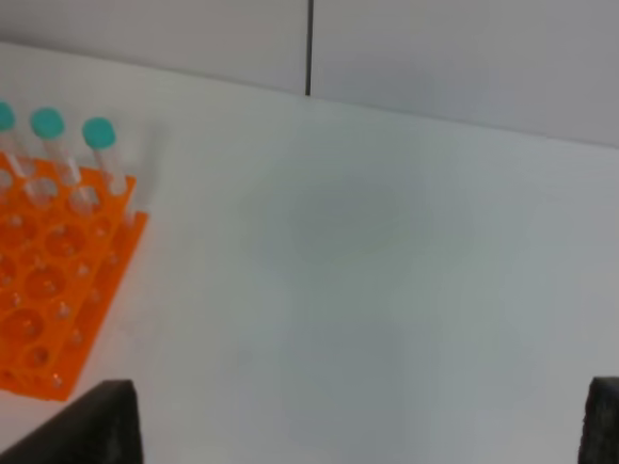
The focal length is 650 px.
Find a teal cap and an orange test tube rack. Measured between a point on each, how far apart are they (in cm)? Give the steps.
Teal cap: pixel (98, 130), depth ≈ 45.7 cm
Orange test tube rack: pixel (65, 258), depth ≈ 46.9 cm
Gap in the image plane ≈ 9.4 cm
Depth gap = 46.9 − 45.7 = 1.2 cm
Total distance = √(gap in the image plane² + depth gap²) = √(9.4² + 1.2²) = 9.5 cm
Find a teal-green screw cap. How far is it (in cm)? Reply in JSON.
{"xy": [8, 120], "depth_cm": 46.4}
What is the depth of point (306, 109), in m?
0.646
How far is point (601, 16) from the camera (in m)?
0.542
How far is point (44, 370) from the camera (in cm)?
42.0
